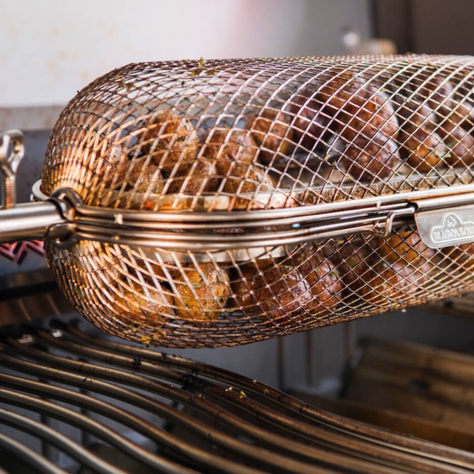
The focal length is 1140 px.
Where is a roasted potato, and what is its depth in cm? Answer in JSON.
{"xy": [272, 293], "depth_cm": 58.7}
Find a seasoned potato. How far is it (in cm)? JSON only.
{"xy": [366, 132], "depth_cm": 61.5}
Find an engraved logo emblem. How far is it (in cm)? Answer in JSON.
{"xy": [455, 230], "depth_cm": 61.6}
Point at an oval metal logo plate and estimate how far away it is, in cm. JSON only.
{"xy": [450, 225], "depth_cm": 61.4}
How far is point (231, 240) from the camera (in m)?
0.56
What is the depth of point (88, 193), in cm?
56.6
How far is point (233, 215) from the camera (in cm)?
55.3
